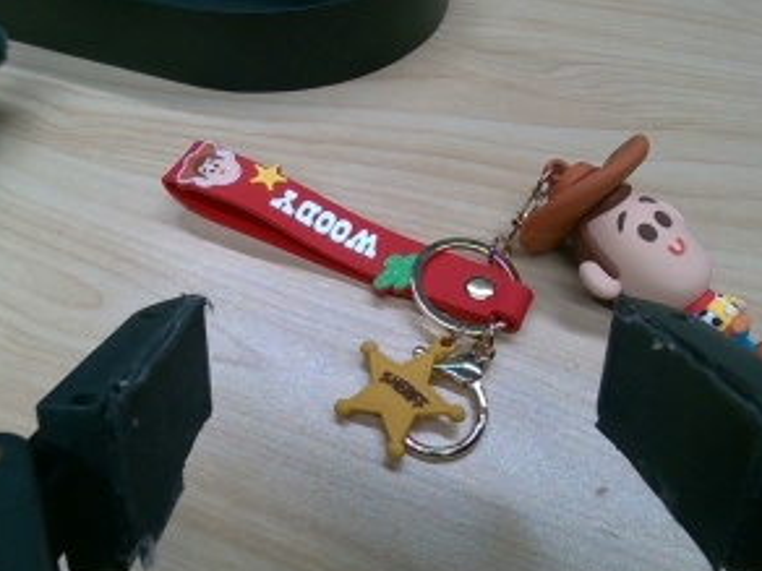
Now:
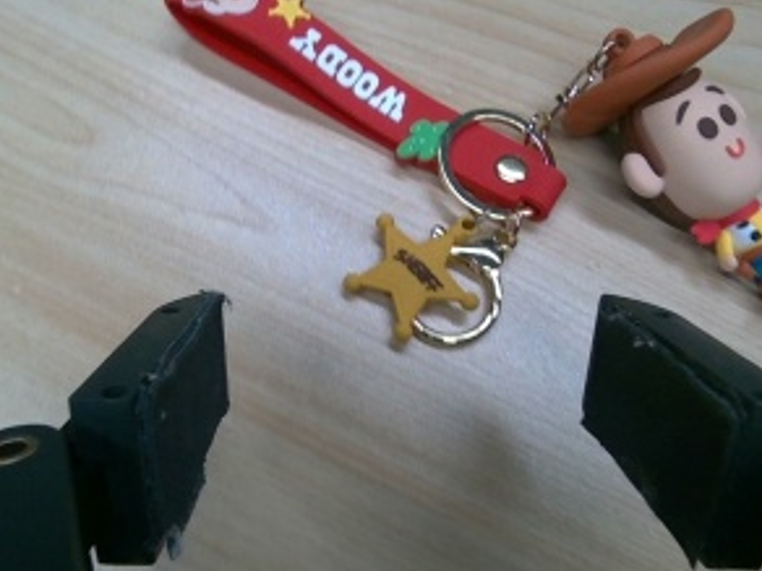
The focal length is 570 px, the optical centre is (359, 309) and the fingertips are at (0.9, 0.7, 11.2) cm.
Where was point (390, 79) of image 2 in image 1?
[362, 223]
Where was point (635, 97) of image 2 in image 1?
[578, 214]
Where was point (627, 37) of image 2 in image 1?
[562, 166]
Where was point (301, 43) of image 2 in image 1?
[280, 202]
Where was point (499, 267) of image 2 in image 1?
[481, 378]
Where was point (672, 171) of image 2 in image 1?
[625, 273]
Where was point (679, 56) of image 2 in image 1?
[609, 175]
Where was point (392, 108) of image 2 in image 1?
[366, 247]
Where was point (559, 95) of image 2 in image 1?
[514, 219]
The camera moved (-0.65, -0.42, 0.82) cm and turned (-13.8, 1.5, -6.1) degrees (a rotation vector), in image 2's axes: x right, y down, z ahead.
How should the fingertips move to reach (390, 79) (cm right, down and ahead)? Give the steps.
Same point in image 1: (362, 223)
Lens distortion: small
Without the rotation = (362, 223) rotated by (13.8, -1.5, 6.1) degrees = (364, 75)
Disparity in x = 364 - 390 = -26 px
Pixels from centre = 364 - 359 = 5 px
Depth = (focal length * move right - pixels from centre * move ahead) / disparity = (570 * (-0.65) - 5 * 0.82) / (-26) = (-370.5 - 4.1) / (-26) = -374.6 / (-26) = 14.4 cm
Right of the camera = (x - centre x) * depth / focal length = (390 - 359) * 14.4 / 570 = 0.8 cm
Down from the camera = (y - centre y) * depth / focal length = (79 - 309) * 14.4 / 570 = -5.8 cm
From the fingertips = (right, down, depth) - fingertips = (0.8, -5.8, 14.4) - (0.9, 0.7, 11.2) = (-0.1, -6.5, 3.2) cm
Is that point where the fingertips would close? no
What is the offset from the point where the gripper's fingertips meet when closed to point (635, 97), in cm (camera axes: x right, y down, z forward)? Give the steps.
Same point in image 1: (578, 214)
Lens distortion: small
Without the rotation = (578, 214) rotated by (13.8, -1.5, 6.1) degrees = (592, 91)
Disparity in x = 592 - 635 = -43 px
Pixels from centre = 592 - 359 = 233 px
Depth = (focal length * move right - pixels from centre * move ahead) / disparity = (570 * (-0.65) - 233 * 0.82) / (-43) = (-370.5 - 191.06) / (-43) = -561.56 / (-43) = 13.1 cm
Right of the camera = (x - centre x) * depth / focal length = (635 - 359) * 13.1 / 570 = 6.3 cm
Down from the camera = (y - centre y) * depth / focal length = (97 - 309) * 13.1 / 570 = -4.9 cm
From the fingertips = (right, down, depth) - fingertips = (6.3, -4.9, 13.1) - (0.9, 0.7, 11.2) = (5.4, -5.6, 1.9) cm
Is that point where the fingertips would close? no
